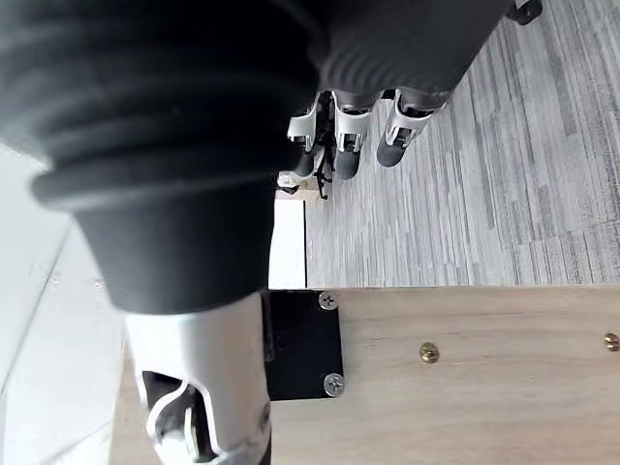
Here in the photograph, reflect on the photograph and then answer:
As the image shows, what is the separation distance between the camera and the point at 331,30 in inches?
2.46

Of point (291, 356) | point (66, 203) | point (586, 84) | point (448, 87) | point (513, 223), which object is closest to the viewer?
point (66, 203)

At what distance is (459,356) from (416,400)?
0.117 feet

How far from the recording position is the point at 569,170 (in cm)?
71.9

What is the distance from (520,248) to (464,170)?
1.150 ft

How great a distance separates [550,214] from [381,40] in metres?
0.957

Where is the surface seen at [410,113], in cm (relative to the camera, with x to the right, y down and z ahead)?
(5.2, -6.2, 13.7)

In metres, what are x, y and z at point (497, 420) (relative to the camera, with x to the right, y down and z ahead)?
(0.105, 0.095, 0.154)

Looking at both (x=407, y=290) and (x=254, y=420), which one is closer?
(x=254, y=420)

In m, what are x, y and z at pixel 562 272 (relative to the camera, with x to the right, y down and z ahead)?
(0.682, 0.075, 0.748)

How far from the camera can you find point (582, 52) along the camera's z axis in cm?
65.9

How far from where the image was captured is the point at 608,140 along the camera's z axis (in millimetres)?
628

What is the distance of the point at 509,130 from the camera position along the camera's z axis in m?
0.873

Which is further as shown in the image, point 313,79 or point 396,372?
point 396,372

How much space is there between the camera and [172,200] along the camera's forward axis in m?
0.050

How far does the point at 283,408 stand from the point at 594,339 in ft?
0.627

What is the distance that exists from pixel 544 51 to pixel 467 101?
279mm

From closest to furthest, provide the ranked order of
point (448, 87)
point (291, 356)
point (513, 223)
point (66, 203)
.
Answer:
point (66, 203) → point (448, 87) → point (291, 356) → point (513, 223)

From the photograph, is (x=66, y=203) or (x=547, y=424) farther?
(x=547, y=424)

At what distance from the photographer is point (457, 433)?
150mm

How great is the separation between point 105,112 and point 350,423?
0.527 feet

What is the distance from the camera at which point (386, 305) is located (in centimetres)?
16.9

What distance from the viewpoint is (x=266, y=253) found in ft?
0.208
